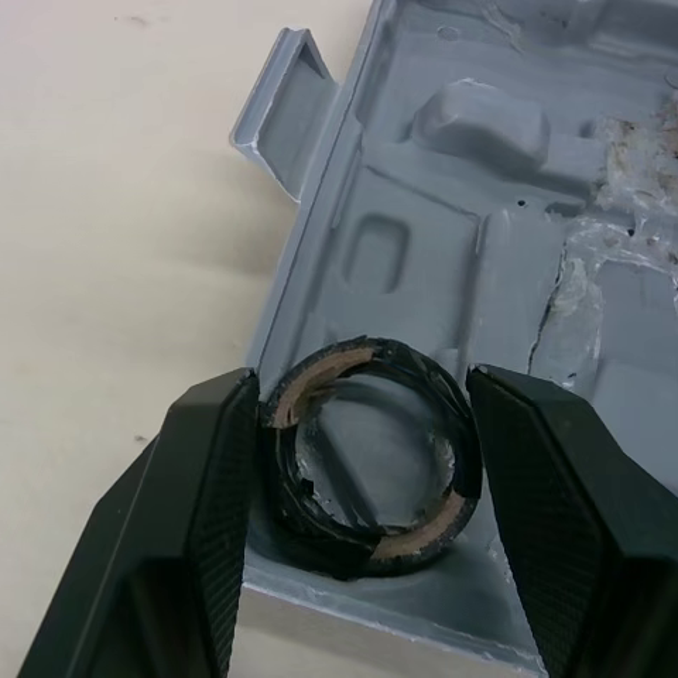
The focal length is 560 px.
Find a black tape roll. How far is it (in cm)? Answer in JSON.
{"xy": [338, 550], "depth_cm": 9.4}
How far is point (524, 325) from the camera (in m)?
0.122
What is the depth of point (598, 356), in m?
0.129
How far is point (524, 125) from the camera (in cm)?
14.7
